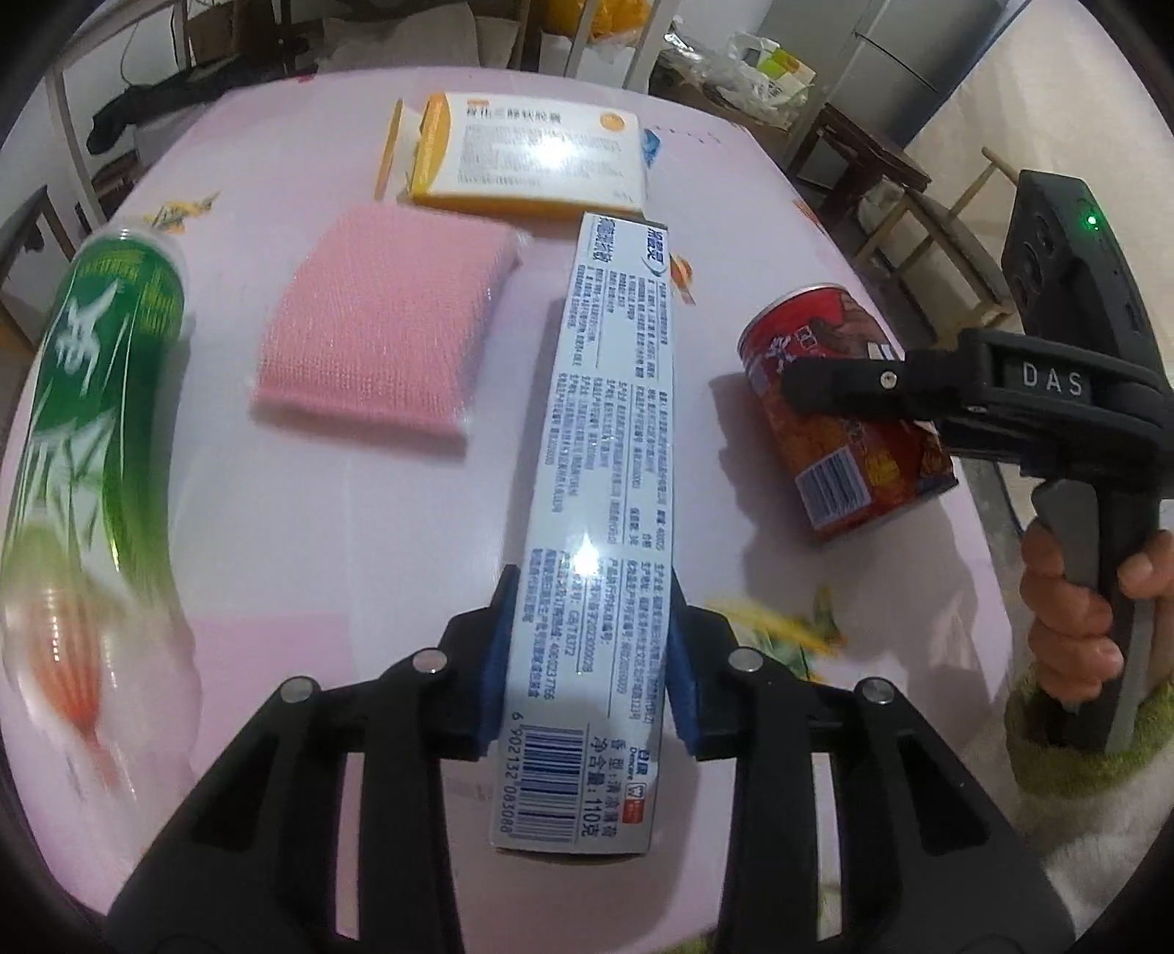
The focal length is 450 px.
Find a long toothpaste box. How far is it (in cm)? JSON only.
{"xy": [585, 684], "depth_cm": 8.4}
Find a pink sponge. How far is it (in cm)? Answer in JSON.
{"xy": [376, 326], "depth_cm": 13.1}
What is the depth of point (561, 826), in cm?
7.0
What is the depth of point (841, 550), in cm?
17.3
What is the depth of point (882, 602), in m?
0.167
